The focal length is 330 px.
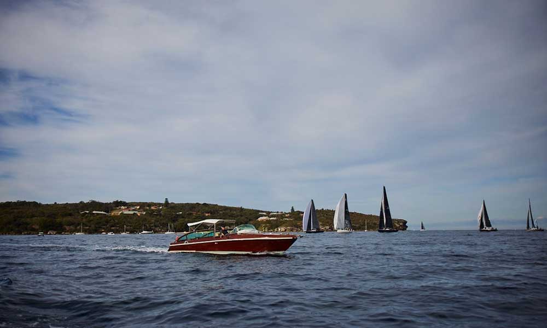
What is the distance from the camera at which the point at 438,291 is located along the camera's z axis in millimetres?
13805

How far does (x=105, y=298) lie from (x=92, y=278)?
6.80 m

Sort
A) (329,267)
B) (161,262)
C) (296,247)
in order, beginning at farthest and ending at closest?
(296,247)
(161,262)
(329,267)

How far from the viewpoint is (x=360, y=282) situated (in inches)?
634

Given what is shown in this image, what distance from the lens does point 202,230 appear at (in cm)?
3522

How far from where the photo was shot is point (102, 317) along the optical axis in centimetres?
1048

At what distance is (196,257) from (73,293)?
1596cm

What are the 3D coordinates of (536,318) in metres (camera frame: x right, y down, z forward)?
(7.77, 4.56, 9.84)

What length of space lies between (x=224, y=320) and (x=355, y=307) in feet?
14.4

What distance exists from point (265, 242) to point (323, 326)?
62.3 ft

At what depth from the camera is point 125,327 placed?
30.7ft

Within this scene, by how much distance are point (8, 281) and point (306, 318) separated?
15.5 meters

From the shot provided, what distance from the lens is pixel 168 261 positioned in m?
28.0

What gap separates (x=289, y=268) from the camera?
847 inches

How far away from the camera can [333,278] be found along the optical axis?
17531 millimetres

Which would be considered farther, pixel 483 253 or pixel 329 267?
pixel 483 253

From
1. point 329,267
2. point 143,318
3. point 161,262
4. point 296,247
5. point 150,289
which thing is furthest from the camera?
point 296,247

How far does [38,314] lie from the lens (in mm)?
10797

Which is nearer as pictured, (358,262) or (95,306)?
(95,306)

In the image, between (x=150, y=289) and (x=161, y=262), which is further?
(x=161, y=262)

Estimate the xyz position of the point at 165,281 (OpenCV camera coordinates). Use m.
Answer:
(-5.68, 6.20, 17.55)

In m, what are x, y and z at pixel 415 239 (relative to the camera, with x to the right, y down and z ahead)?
(28.44, 15.18, 66.81)

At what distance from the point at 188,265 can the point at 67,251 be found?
27149 millimetres
